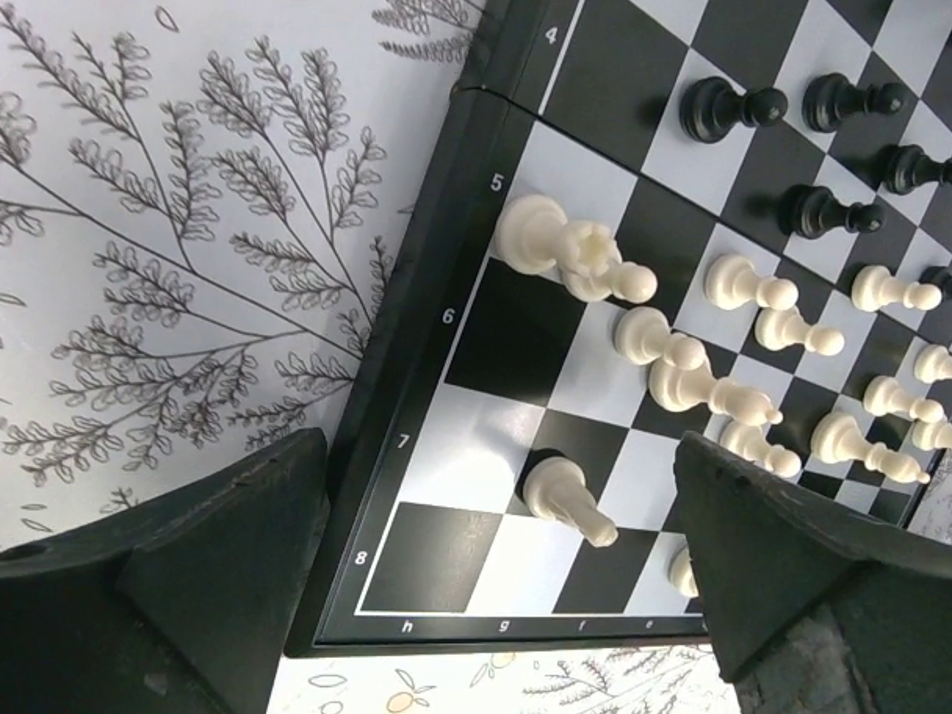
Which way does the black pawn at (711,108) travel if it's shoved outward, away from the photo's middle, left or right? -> right
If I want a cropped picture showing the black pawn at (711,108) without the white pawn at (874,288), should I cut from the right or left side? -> right
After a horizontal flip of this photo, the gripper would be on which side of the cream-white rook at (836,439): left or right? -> right
